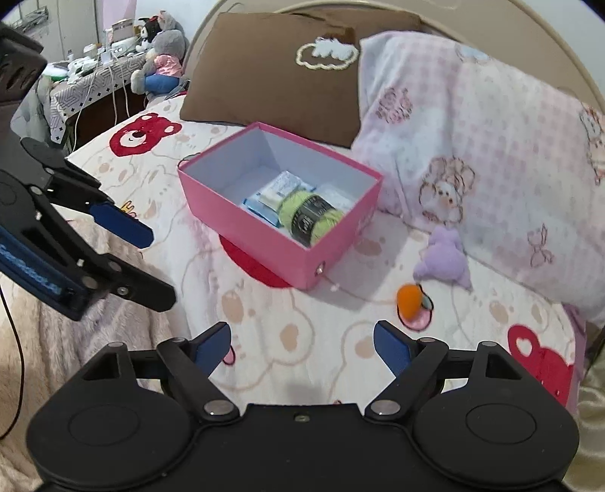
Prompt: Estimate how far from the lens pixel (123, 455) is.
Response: The camera is 3.6 cm from pixel (123, 455).

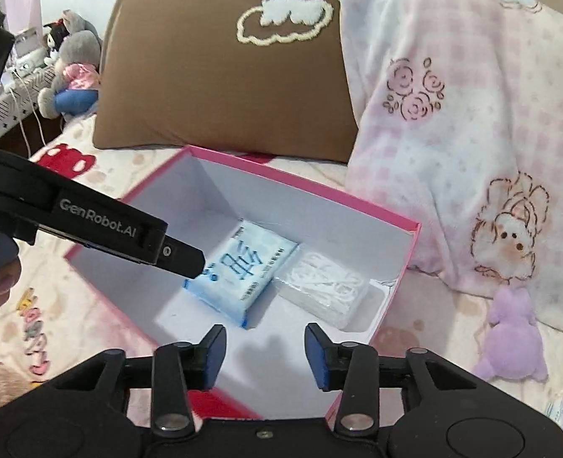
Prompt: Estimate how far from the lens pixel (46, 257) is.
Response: The camera is 38.8 cm from pixel (46, 257).

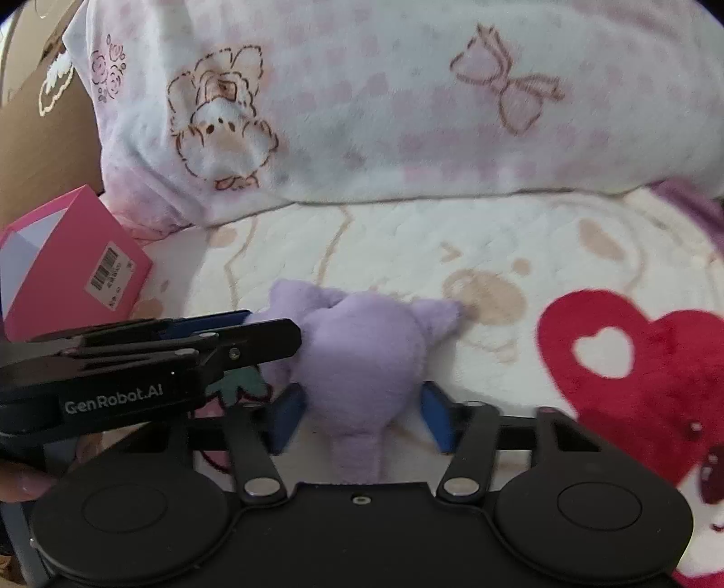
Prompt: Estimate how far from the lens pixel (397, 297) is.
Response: The camera is 19.3 cm from pixel (397, 297).

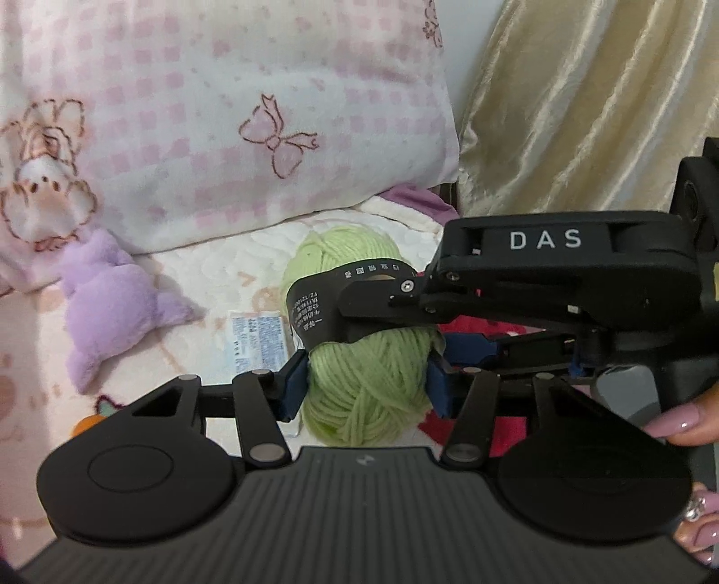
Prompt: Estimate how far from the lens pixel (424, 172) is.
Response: The camera is 38.6 cm from pixel (424, 172).

